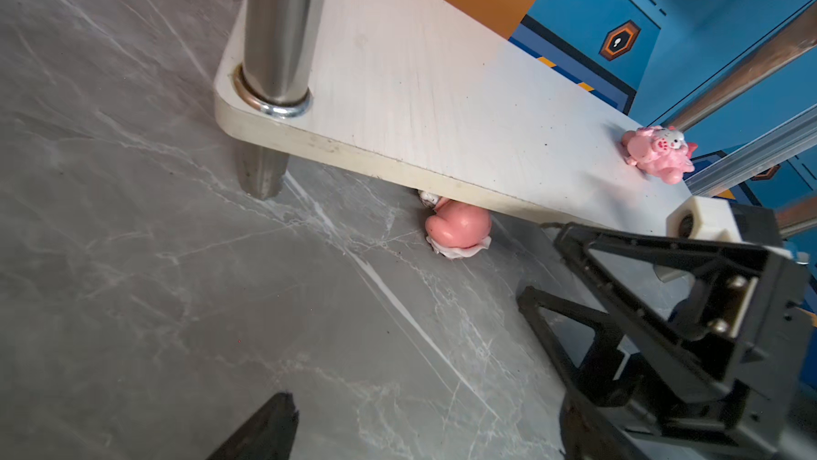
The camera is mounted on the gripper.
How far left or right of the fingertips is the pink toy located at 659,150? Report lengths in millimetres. 233 mm right
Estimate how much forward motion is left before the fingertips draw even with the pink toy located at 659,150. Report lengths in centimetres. ~24.1 cm
